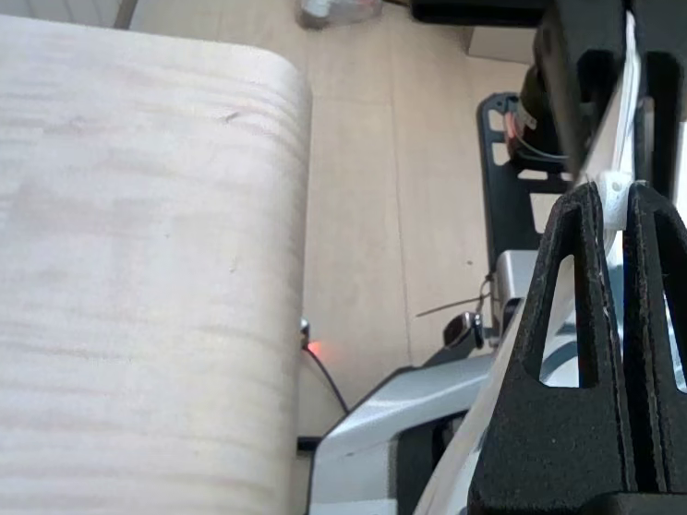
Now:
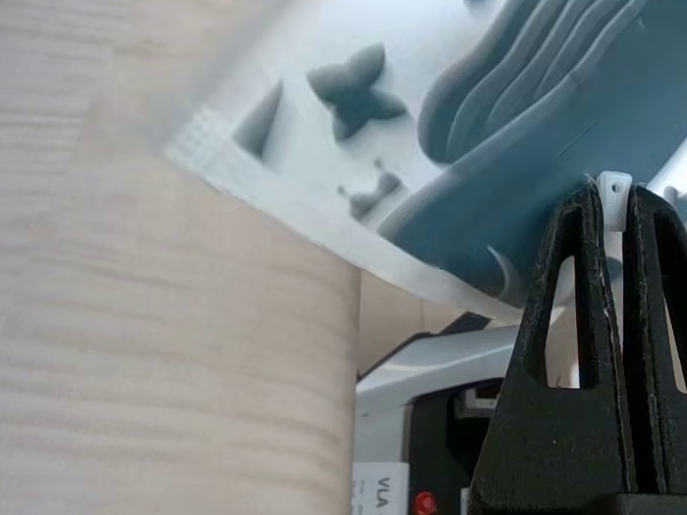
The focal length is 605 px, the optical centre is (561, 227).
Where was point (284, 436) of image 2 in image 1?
[214, 493]
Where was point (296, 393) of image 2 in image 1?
[226, 450]
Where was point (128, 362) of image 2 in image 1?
[57, 434]
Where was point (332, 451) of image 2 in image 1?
[266, 504]
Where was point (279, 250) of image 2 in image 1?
[209, 311]
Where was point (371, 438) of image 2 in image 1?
[358, 477]
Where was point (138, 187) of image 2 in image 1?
[69, 262]
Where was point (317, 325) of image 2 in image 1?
[248, 381]
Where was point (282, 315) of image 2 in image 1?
[212, 374]
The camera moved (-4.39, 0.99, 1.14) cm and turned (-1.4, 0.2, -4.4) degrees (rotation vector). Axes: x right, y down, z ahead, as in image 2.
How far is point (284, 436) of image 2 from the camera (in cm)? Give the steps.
Match in image 1: (214, 493)
Lens distortion: small
Without the rotation = (214, 493) rotated by (1.4, -0.2, 4.4) degrees = (196, 449)
Disparity in x = 196 - 284 = -88 px
Pixels from centre = 196 - 561 = -365 px
Depth = (focal length · move right - pixels from centre · move ahead) / disparity = (605 · (-4.39) - (-365) · 1.14) / (-88) = (-2655.95 - (-416.1)) / (-88) = -2239.85 / (-88) = 25.5 cm
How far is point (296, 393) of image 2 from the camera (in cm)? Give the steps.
Match in image 1: (226, 450)
Lens distortion: small
Without the rotation = (226, 450) rotated by (1.4, -0.2, 4.4) degrees = (211, 408)
Disparity in x = 211 - 296 = -85 px
Pixels from centre = 211 - 561 = -350 px
Depth = (focal length · move right - pixels from centre · move ahead) / disparity = (605 · (-4.39) - (-350) · 1.14) / (-85) = (-2655.95 - (-399)) / (-85) = -2256.95 / (-85) = 26.6 cm
